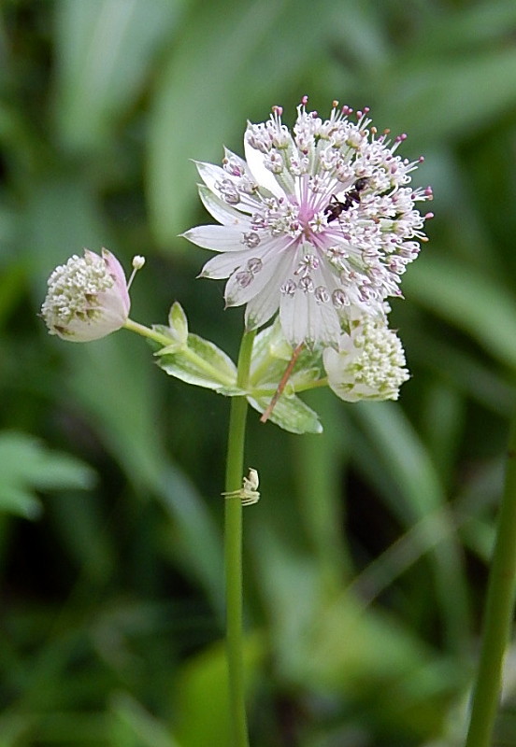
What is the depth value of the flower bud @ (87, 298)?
About 17.8 cm.

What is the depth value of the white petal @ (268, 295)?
About 16.8 cm.

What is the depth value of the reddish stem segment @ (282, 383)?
About 17.4 cm.

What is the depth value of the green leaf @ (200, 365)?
About 17.4 cm.

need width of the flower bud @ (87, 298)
About 1.1 cm.

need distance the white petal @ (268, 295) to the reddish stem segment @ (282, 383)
About 1.2 cm.

